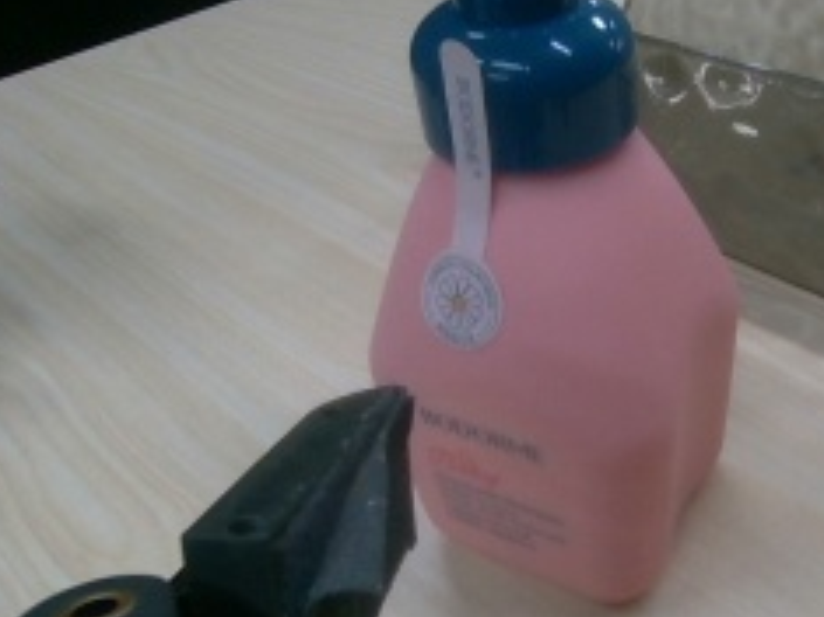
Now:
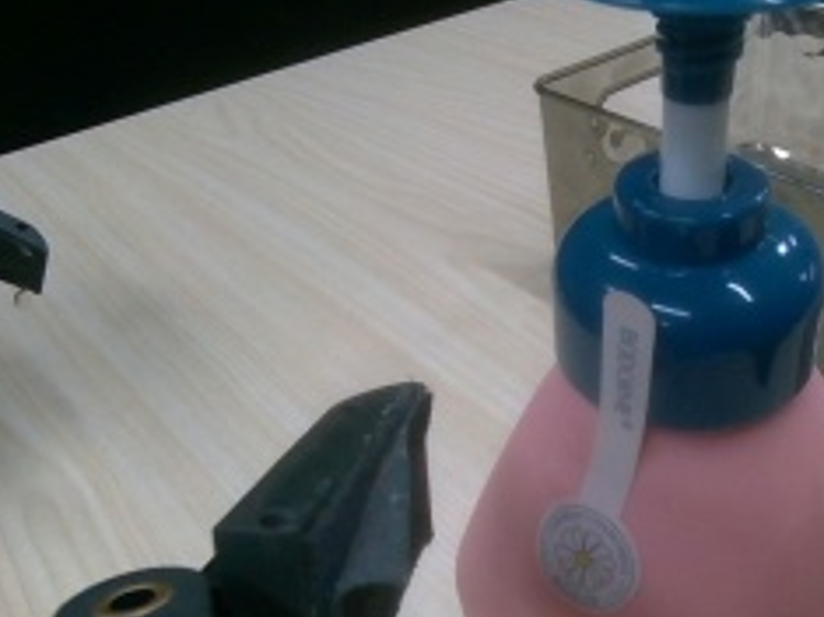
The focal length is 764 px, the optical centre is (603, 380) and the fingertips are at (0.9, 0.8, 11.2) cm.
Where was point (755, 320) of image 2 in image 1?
[574, 72]
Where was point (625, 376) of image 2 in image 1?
[468, 126]
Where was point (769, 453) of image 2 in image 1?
[602, 194]
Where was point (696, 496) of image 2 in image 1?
[543, 232]
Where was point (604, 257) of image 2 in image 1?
[449, 31]
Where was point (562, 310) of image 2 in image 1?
[422, 84]
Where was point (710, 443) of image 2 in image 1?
[547, 183]
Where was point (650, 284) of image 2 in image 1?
[483, 44]
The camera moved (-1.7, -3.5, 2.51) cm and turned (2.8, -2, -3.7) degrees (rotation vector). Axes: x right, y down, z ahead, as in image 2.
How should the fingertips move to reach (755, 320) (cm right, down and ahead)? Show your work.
In image 1: (574, 72)
Lens distortion: small
Corrected for the turn = (574, 72) rotated by (-2.8, 2, 3.7) degrees = (619, 114)
Shift in y = 114 − 320 = -206 px
Pixels from centre = 114 − 380 = -266 px
Depth = (focal length × move down − pixels from centre × move ahead) ÷ shift = (764 × (-3.5) − (-266) × 2.51) ÷ (-206) = (-2674 − (-667.66)) ÷ (-206) = -2006.34 ÷ (-206) = 9.7 cm
Right of the camera = (x − centre x) × depth ÷ focal length = (755 − 603) × 9.7 ÷ 764 = 1.9 cm
Down from the camera = (y − centre y) × depth ÷ focal length = (320 − 380) × 9.7 ÷ 764 = -0.8 cm
From the fingertips = (right, down, depth) − fingertips = (1.9, -0.8, 9.7) − (0.9, 0.8, 11.2) = (1.0, -1.6, -1.5) cm
Would the fingertips close on that exact spot? no
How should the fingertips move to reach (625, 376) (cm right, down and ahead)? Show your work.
In image 1: (468, 126)
Lens distortion: small
Corrected for the turn = (468, 126) rotated by (-2.8, 2, 3.7) degrees = (512, 161)
Shift in y = 161 − 376 = -215 px
Pixels from centre = 161 − 380 = -219 px
Depth = (focal length × move down − pixels from centre × move ahead) ÷ shift = (764 × (-3.5) − (-219) × 2.51) ÷ (-215) = (-2674 − (-549.69)) ÷ (-215) = -2124.31 ÷ (-215) = 9.9 cm
Right of the camera = (x − centre x) × depth ÷ focal length = (625 − 603) × 9.9 ÷ 764 = 0.3 cm
Down from the camera = (y − centre y) × depth ÷ focal length = (376 − 380) × 9.9 ÷ 764 = -0.1 cm
From the fingertips = (right, down, depth) − fingertips = (0.3, -0.1, 9.9) − (0.9, 0.8, 11.2) = (-0.6, -0.9, -1.3) cm
Would the fingertips close on that exact spot? maybe
